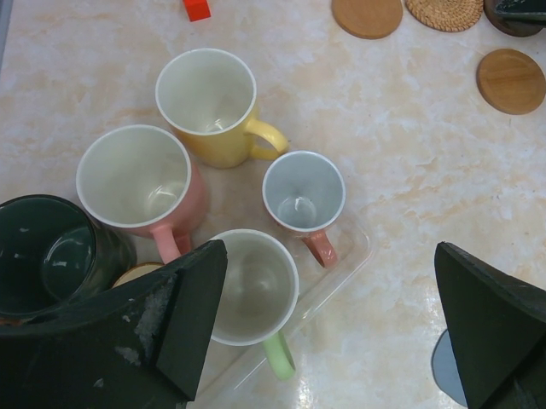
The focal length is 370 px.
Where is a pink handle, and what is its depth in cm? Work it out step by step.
Pixel: (315, 240)
Opposite edges: (311, 233), (330, 267)
Span in pixels = sqrt((330 - 311)^2 + (267 - 233)^2) = 39 px
Real span ≈ 3.3 cm
Depth = focal length * real span / span in pixels = 370 * 3.3 / 39 = 31.3 cm
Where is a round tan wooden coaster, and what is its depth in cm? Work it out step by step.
Pixel: (511, 78)
Opposite edges: (478, 65), (543, 98)
Span in pixels = sqrt((543 - 478)^2 + (98 - 65)^2) = 73 px
Real span ≈ 9.1 cm
Depth = focal length * real span / span in pixels = 370 * 9.1 / 73 = 46.1 cm
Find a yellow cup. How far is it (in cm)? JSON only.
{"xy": [207, 104], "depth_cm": 37.9}
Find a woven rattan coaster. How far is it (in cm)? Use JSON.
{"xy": [438, 19], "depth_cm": 46.7}
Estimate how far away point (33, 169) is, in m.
0.37
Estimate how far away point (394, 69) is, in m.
0.45
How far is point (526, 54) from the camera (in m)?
0.47
